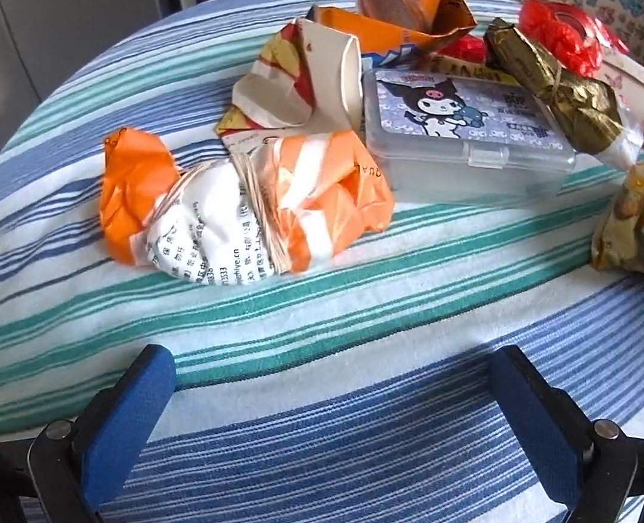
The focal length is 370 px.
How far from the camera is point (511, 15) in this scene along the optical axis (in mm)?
301

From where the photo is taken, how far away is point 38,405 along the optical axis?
0.10m

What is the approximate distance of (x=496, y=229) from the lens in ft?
0.47

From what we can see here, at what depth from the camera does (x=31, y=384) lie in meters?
0.11

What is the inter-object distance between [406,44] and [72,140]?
8.00 inches

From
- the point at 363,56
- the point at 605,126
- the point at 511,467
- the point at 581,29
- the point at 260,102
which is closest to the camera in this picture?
the point at 511,467

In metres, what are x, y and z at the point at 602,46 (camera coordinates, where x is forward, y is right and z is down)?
(0.180, 0.207, -0.156)

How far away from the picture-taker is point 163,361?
0.10 m

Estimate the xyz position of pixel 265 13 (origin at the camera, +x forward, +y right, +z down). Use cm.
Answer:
(27.9, -5.3, -22.2)

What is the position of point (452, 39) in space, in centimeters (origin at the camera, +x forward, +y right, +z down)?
(14.6, 6.2, -10.5)

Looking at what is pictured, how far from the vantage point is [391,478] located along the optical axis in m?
0.10

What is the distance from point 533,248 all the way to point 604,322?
0.04 metres

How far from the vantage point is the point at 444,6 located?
141 mm

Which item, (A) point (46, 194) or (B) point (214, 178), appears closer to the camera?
(B) point (214, 178)

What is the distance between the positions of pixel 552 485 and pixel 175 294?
0.438 ft

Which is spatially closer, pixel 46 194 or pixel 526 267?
pixel 526 267

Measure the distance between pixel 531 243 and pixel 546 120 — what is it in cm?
5.5

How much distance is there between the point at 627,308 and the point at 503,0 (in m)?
0.41

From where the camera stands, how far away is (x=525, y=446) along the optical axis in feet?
0.26

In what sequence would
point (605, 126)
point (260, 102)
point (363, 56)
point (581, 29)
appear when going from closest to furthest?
point (605, 126) → point (363, 56) → point (260, 102) → point (581, 29)

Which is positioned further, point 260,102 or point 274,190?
point 260,102

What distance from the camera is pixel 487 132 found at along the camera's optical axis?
129mm

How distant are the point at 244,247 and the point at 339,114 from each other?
2.78 inches
